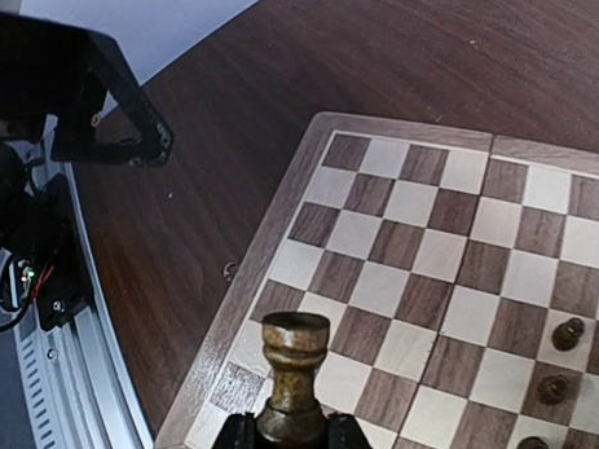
[request] distance camera point (47,264)
Reply in plain English.
[reply] The depth of point (47,264) is 0.399 m.
[request] If I'm looking through this camera, how far away is point (87,133)? Reply in plain English.
[reply] Point (87,133) appears at a camera distance of 0.195 m.
[request] Does the camera see point (225,146) from a shorter distance than point (273,225)? Return a boolean.
[reply] False
[request] Compare point (564,432) with point (418,135): which one is closer to the camera? Reply in plain English.
[reply] Of the two, point (564,432) and point (418,135), the one nearest the camera is point (564,432).
[request] Looking at this photo, what's the depth of point (484,152)? Reply in plain English.
[reply] Along the camera's viewing axis, point (484,152) is 0.278 m out.
